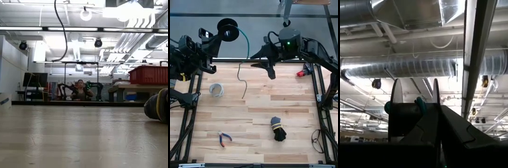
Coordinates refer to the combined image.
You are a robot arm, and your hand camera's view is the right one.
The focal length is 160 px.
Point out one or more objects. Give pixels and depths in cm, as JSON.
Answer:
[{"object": "spool", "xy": [409, 113], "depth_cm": 11.6}]

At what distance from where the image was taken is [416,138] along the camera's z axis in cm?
6.2

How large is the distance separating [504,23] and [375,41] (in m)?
1.94

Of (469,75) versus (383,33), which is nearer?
(469,75)

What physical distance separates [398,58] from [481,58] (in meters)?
1.53

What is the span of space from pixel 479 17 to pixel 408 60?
5.763 feet

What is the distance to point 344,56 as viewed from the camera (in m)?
3.10

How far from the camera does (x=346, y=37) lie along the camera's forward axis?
8.134 feet

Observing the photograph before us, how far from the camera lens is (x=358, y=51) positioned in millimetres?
2952

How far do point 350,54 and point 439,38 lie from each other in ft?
5.81

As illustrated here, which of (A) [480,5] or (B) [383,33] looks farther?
(B) [383,33]

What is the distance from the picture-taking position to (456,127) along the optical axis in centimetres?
7.2

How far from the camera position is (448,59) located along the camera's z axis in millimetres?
2669

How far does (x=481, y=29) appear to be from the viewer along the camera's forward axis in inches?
49.62

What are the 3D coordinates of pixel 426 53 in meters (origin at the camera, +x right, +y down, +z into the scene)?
(0.038, -0.538, 2.757)

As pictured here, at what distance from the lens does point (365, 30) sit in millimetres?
2445

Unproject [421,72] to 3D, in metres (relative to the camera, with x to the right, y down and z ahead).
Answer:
(-0.048, -0.206, 2.862)

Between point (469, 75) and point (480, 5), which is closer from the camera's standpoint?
point (480, 5)
